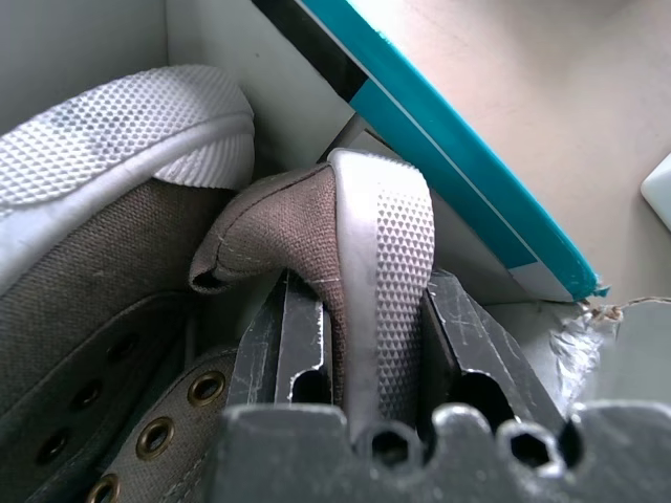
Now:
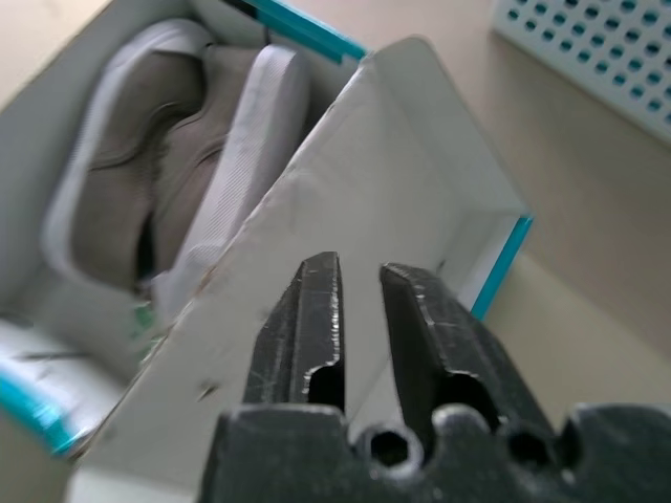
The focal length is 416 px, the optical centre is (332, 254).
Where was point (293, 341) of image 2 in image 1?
on the gripper
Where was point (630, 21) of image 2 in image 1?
out of view
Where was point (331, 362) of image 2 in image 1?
on the gripper
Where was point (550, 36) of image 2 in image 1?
out of view
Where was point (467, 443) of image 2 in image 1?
on the gripper
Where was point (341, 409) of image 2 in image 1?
on the gripper
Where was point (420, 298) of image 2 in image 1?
on the gripper
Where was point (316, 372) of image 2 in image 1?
on the gripper
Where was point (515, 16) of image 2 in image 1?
out of view
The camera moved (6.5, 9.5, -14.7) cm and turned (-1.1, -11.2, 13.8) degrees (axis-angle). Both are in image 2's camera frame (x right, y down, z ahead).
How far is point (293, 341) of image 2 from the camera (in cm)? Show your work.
In image 1: it moves with the camera, so can't triangulate
Depth by eye ≈ 6.8 cm
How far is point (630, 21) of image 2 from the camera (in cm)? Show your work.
In image 1: out of view, so can't triangulate
Depth by eye ≈ 24.1 cm
